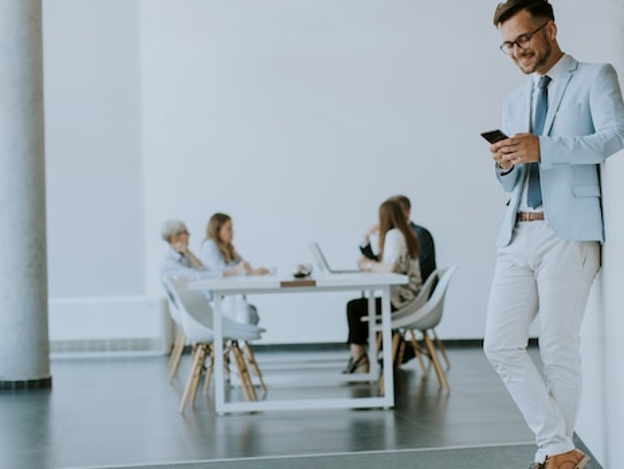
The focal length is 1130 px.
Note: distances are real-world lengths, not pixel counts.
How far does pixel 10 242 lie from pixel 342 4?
528 cm

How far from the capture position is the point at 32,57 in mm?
9500

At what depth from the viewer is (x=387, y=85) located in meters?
12.9

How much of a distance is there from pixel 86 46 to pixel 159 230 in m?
2.38

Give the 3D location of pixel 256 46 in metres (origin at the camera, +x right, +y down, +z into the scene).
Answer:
(-0.63, -2.16, 12.98)

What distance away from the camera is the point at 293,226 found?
12.8 m

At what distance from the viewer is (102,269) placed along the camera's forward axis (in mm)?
13443

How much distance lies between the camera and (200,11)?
42.7ft

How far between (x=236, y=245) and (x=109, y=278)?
1.72m

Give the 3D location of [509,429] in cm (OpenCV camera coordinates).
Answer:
(110, 109, 630)

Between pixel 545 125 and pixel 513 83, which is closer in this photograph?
pixel 545 125

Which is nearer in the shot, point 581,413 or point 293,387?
point 581,413

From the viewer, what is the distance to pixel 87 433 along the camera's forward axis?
267 inches

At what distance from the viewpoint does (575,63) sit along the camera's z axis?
4215 mm

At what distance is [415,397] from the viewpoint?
26.2 ft

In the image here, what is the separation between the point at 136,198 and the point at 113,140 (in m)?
0.73

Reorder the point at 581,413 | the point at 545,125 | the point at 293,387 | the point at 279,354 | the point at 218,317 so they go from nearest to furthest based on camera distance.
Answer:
1. the point at 545,125
2. the point at 581,413
3. the point at 218,317
4. the point at 293,387
5. the point at 279,354

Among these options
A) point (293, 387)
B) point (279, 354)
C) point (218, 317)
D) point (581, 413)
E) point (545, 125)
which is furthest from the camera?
point (279, 354)

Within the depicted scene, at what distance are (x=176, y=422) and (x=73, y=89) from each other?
23.5 ft

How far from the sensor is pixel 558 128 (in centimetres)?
419

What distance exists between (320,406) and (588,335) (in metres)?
2.91

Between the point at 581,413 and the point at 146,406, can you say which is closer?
the point at 581,413

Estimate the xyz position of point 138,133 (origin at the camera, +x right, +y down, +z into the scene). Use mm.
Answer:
(-2026, -1179, 13261)
